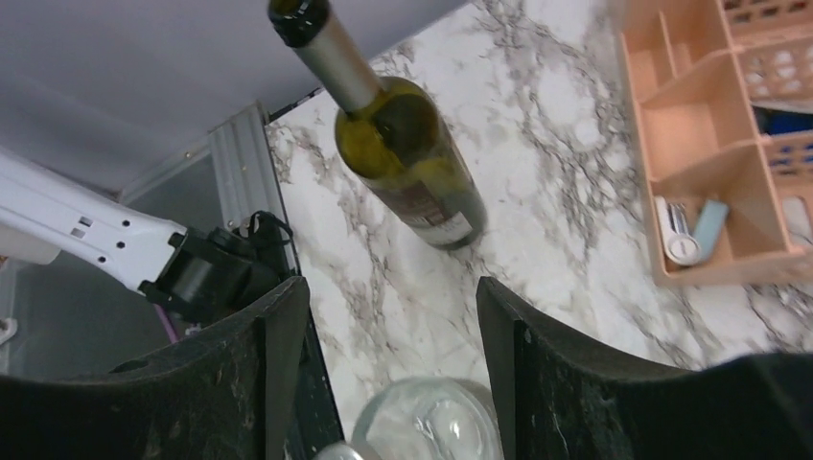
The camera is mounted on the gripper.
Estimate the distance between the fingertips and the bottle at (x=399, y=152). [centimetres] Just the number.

13.4

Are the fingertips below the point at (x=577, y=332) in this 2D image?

no

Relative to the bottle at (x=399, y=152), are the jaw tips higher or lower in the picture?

lower

